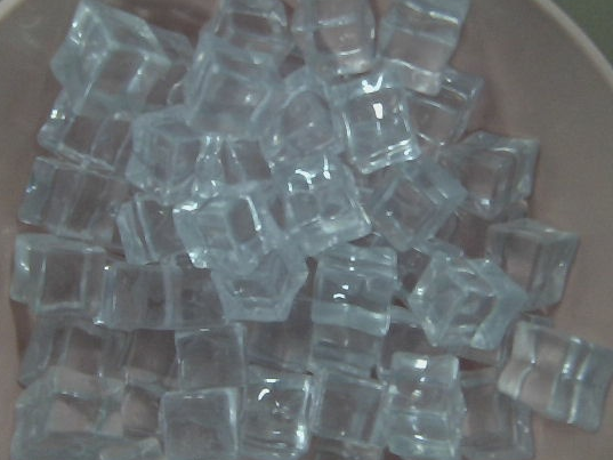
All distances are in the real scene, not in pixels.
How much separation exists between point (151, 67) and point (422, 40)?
7.8 centimetres

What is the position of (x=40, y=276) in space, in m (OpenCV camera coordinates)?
(-0.078, 0.014, 0.153)

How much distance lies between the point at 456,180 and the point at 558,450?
0.088 metres

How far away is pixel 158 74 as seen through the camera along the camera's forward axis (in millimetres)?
149

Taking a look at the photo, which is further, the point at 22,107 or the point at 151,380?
the point at 151,380

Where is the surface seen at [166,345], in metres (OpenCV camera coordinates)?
(-0.044, 0.036, 0.165)

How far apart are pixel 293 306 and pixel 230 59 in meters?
0.077

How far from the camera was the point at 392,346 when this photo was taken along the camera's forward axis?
16.9 centimetres

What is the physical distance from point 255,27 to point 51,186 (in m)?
0.076

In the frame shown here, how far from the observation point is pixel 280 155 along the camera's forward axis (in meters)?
0.159

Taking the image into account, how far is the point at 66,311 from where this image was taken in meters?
0.157

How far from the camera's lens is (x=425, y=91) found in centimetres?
16.1

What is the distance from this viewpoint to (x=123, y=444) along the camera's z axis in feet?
0.502

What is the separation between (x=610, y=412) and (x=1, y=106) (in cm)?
18.7

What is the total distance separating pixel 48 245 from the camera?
6.05 inches

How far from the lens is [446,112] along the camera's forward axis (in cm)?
16.7

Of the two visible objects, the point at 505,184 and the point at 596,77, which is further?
the point at 505,184

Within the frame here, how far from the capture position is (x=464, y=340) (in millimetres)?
163

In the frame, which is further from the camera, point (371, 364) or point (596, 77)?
point (371, 364)

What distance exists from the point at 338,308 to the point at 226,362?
3.9 cm

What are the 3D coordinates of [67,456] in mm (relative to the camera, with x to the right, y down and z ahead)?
(-66, 63, 145)
